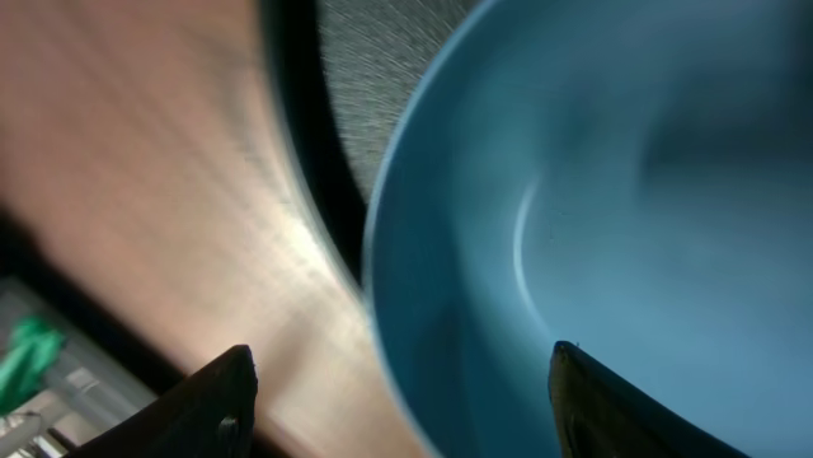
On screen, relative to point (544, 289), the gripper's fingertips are lower.
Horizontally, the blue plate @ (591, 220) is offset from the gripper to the right.
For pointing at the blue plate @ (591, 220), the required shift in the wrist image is up.
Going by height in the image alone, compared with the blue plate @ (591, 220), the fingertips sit lower.
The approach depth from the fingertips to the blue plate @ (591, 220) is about 5.9 cm.
